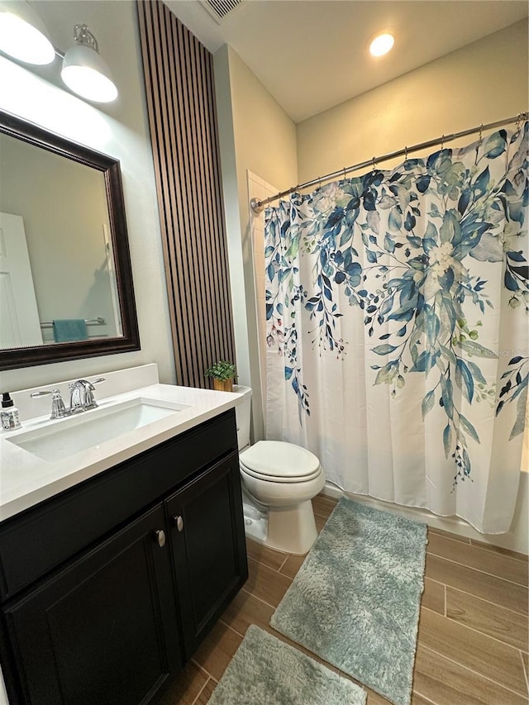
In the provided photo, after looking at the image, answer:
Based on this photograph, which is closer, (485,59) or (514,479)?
(514,479)

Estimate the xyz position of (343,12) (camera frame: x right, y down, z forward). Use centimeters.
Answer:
(40, -171, 144)

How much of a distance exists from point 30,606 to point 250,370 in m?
1.39

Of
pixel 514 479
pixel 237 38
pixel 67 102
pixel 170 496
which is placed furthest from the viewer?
pixel 237 38

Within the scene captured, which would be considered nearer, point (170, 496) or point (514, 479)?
point (170, 496)

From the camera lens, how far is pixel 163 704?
912 mm

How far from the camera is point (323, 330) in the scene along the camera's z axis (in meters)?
1.68

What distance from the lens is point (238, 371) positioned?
1.90 meters

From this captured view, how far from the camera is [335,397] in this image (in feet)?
5.65

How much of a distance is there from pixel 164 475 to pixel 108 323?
2.40 ft

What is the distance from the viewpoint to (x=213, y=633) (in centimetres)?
110

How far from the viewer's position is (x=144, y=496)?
0.78 metres

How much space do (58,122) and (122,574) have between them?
151 cm

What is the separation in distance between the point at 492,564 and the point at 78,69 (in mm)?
2643

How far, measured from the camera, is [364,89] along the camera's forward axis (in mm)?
1968

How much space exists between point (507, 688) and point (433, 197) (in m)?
1.82

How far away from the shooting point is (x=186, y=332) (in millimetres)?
1550

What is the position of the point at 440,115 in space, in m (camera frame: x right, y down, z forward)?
(1.10, -1.49, 1.80)

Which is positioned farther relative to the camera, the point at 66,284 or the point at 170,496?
the point at 66,284

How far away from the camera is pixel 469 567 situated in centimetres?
133

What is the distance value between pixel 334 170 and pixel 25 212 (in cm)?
205

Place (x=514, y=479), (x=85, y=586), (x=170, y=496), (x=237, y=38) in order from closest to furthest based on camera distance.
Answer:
(x=85, y=586), (x=170, y=496), (x=514, y=479), (x=237, y=38)

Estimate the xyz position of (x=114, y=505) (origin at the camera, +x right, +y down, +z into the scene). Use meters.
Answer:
(-0.37, 0.38, 0.71)
